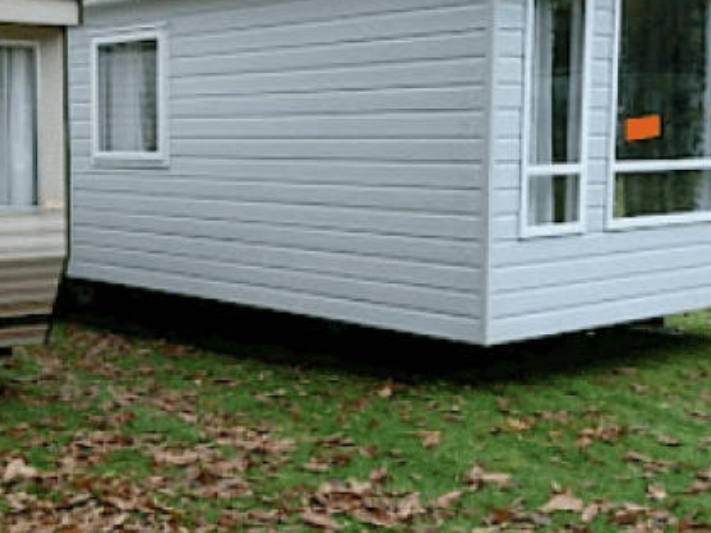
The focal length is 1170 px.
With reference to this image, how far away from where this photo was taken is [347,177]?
7572mm

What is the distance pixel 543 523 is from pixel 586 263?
9.38 ft

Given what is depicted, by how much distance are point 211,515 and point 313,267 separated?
318cm

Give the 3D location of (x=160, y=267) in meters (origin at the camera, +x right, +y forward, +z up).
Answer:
(-1.52, 8.99, -0.01)

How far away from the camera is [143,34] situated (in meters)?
8.85

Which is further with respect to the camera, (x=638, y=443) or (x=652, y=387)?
(x=652, y=387)

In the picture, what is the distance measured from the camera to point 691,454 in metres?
6.10

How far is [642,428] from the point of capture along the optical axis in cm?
653

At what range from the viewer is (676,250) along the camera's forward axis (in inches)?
327

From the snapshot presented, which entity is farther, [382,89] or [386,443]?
[382,89]

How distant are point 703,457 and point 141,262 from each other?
4.68 meters

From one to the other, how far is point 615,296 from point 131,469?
364 centimetres

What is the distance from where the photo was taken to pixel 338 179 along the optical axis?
7622mm

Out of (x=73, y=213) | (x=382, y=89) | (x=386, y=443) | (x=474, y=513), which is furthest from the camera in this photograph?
(x=73, y=213)

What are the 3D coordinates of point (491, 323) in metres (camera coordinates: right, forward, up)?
(0.75, 6.90, -0.32)

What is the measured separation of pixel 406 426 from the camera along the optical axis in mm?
6391

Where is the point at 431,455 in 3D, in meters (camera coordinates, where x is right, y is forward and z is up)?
(0.36, 5.87, -0.92)

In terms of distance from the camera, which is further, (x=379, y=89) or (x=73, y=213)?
(x=73, y=213)

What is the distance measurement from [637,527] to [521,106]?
2.84 metres

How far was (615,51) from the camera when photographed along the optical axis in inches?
298

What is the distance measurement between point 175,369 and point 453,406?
2026mm

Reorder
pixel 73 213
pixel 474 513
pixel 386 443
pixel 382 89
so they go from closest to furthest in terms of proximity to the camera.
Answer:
1. pixel 474 513
2. pixel 386 443
3. pixel 382 89
4. pixel 73 213

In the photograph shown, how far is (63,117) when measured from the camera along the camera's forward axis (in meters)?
6.67
